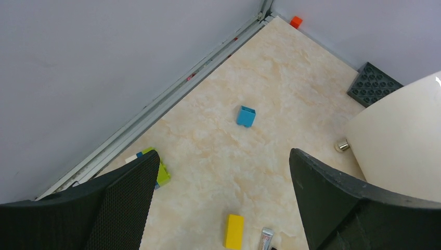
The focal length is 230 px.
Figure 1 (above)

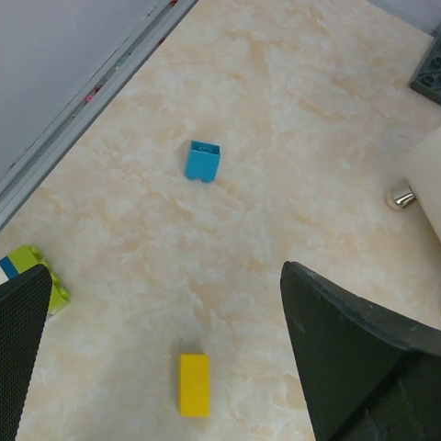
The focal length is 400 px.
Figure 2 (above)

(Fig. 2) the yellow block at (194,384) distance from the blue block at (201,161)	209 mm
